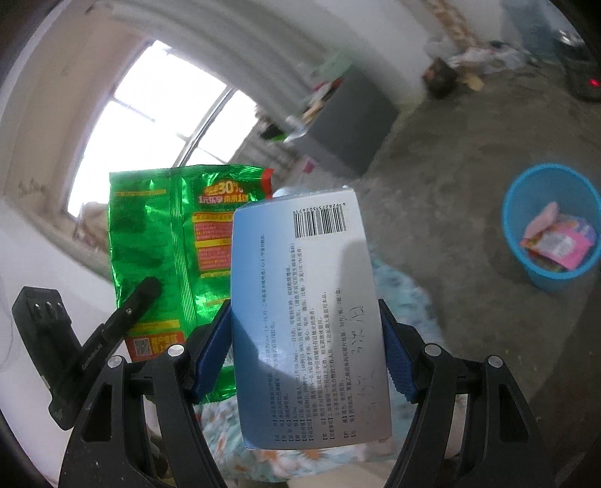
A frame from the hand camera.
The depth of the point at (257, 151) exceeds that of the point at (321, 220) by 216.9 centimeters.
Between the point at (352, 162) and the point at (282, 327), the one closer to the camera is the point at (282, 327).
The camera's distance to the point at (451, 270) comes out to 61.3 centimeters.
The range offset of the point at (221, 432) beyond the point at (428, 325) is 6.6 centimeters.
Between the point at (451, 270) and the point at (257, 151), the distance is 222.5 centimeters.
